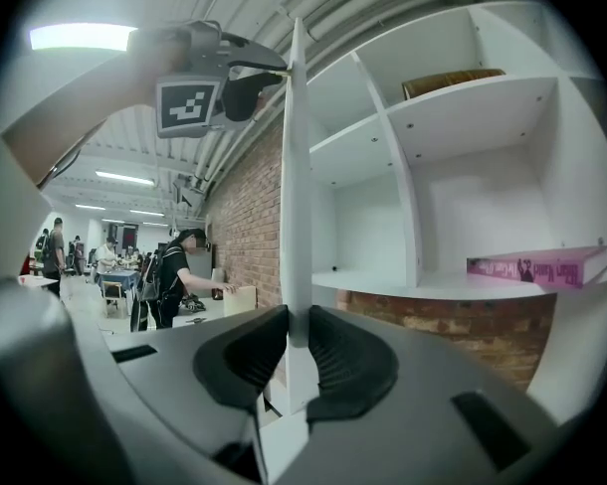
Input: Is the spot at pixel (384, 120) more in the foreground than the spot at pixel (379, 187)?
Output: yep
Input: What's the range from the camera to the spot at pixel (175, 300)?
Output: Roughly 108.2 cm.
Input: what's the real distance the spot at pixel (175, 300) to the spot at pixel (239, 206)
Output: Close to 112.2 cm.
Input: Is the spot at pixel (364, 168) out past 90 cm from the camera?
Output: nope
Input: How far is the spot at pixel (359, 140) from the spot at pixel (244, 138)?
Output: About 163.3 cm apart.
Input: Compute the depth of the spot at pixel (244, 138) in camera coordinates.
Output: Around 139.0 cm.
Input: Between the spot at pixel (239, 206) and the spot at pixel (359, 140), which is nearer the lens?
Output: I'd say the spot at pixel (359, 140).
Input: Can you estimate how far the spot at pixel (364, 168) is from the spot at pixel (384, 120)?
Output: Approximately 20.6 cm.
